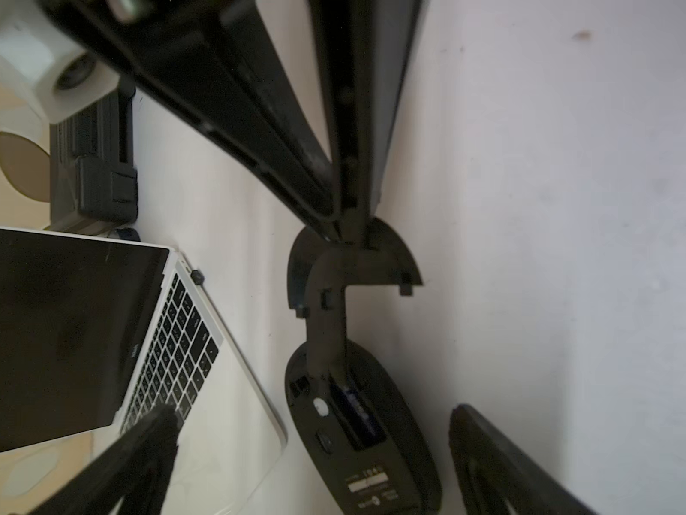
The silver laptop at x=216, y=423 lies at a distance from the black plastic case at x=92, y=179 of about 29.8 cm.
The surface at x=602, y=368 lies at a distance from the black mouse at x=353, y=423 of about 9.8 cm.
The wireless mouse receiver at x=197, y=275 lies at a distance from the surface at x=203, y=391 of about 10.0 cm.
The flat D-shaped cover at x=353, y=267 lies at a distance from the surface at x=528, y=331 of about 7.7 cm.
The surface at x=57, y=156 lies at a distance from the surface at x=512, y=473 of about 57.0 cm.
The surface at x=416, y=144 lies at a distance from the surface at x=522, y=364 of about 10.2 cm.
